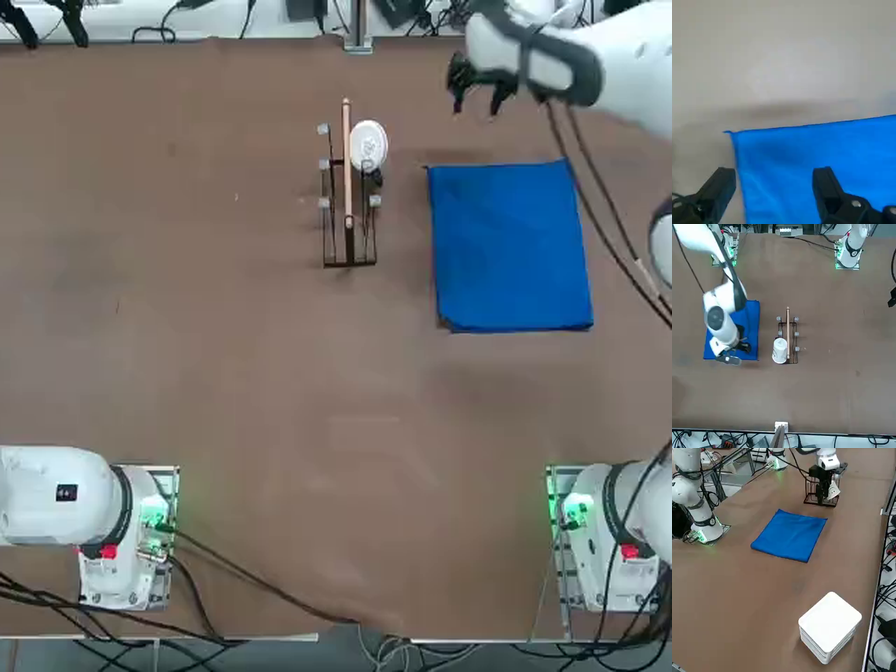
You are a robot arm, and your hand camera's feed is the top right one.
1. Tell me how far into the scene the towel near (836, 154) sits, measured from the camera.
13.4 inches.
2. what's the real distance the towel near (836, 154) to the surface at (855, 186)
3.0 inches.
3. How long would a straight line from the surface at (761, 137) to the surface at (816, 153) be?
4.3 inches.
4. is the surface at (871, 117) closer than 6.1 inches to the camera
No.
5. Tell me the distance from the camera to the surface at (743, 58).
12.8 inches.
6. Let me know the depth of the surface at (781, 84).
13.0 inches.
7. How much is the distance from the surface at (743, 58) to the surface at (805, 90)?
5.0 inches.
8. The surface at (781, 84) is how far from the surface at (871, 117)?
7.2 inches.
